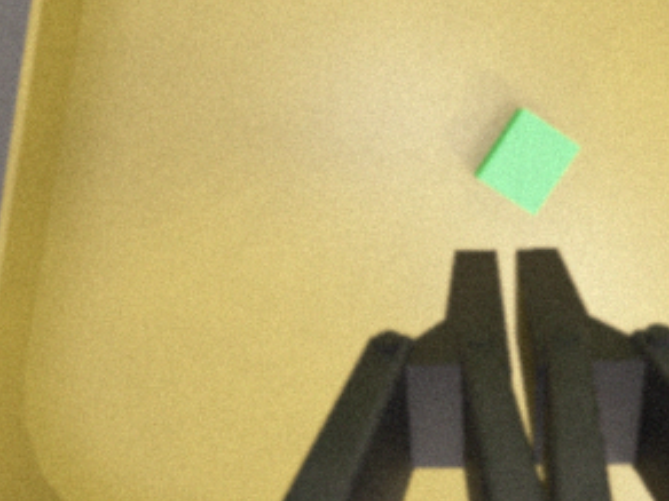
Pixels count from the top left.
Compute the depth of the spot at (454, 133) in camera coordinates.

22.9 centimetres.

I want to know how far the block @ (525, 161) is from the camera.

21.8 centimetres.

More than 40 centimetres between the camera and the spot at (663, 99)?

No.

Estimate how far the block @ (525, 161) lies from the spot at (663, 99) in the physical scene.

5.5 centimetres.

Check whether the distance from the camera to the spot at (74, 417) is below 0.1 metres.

No.

